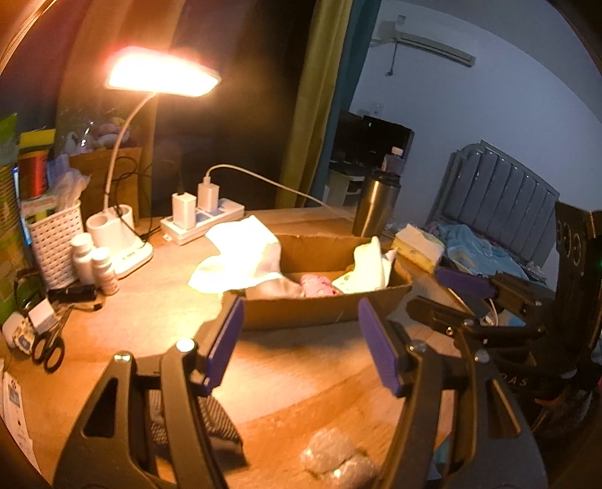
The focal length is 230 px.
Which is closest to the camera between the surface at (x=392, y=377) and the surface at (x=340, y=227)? surface at (x=392, y=377)
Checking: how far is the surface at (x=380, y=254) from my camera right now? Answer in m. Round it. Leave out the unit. 0.33
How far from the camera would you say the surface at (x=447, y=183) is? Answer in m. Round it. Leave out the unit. 1.75
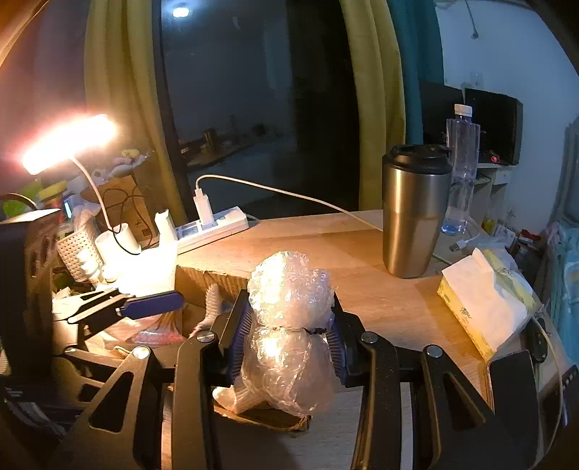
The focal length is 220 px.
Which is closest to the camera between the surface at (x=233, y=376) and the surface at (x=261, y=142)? surface at (x=233, y=376)
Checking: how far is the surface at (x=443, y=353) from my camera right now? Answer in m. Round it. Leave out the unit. 0.06
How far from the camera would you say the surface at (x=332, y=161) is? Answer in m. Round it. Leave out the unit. 0.84
